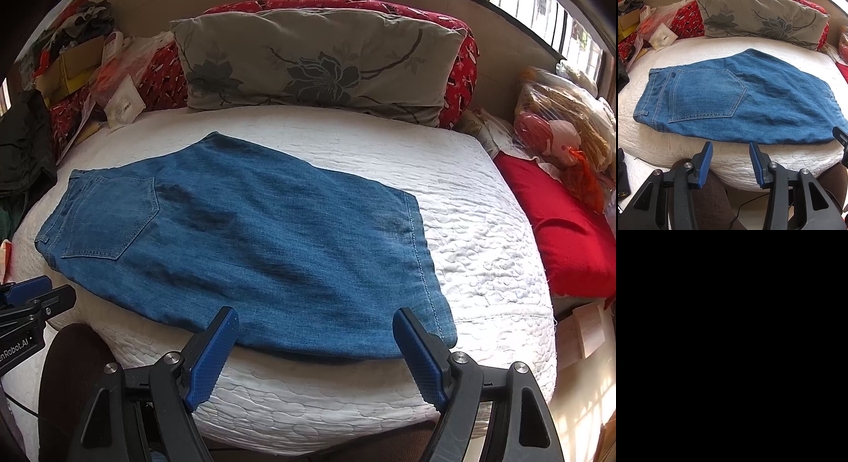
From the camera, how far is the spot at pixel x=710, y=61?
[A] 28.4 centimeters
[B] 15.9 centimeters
[A] 28.4 centimeters
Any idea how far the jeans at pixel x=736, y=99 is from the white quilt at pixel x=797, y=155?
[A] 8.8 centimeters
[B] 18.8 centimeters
[B] 18.8 centimeters
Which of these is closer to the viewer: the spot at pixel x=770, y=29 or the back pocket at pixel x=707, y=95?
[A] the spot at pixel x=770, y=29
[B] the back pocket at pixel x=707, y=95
[B] the back pocket at pixel x=707, y=95
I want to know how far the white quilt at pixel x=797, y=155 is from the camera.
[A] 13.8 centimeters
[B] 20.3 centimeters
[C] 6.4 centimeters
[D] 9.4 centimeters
[B] 20.3 centimeters
